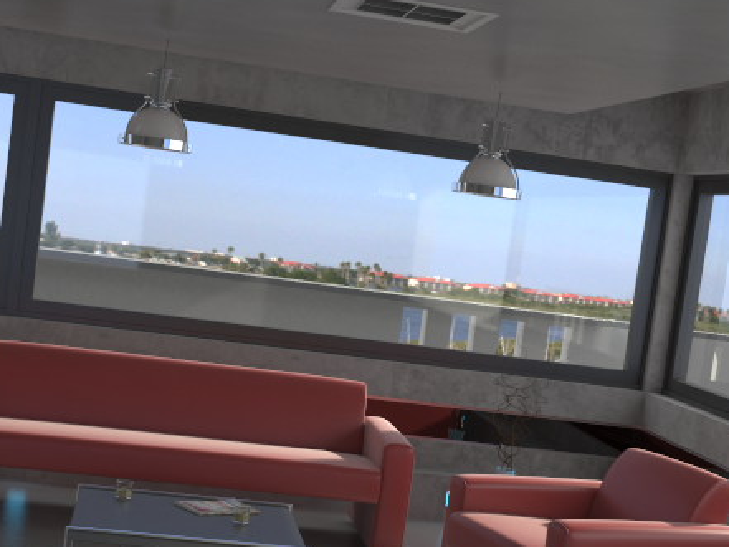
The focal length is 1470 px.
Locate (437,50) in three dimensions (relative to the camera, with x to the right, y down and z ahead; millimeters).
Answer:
(329, -995, 6637)

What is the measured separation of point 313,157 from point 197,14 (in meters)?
3.15

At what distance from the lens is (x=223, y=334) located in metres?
9.60

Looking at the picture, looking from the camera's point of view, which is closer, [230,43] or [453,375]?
[230,43]

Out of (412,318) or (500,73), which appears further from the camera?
(412,318)

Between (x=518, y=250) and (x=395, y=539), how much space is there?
2.60 m

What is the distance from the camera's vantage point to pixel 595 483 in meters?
7.45

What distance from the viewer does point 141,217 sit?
9.54 meters

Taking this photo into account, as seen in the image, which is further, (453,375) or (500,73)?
(453,375)

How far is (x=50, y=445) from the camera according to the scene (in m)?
7.71

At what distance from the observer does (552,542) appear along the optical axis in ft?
20.6

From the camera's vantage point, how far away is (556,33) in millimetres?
5634

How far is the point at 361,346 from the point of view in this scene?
31.9ft

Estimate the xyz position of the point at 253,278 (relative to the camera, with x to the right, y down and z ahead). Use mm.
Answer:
(-721, 37, 9661)

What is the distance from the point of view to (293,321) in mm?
9711

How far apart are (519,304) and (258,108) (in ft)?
7.15

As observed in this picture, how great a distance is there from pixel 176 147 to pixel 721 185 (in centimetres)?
369

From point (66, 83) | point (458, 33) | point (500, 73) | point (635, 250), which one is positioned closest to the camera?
point (458, 33)

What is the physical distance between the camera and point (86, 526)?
6146 mm

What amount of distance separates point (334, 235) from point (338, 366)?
86 cm

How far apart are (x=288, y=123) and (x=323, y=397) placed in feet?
6.25

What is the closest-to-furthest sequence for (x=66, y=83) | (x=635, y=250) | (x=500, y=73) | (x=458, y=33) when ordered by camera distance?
(x=458, y=33) → (x=500, y=73) → (x=66, y=83) → (x=635, y=250)

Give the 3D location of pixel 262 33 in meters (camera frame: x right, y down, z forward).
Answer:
(-0.47, -1.11, 6.95)
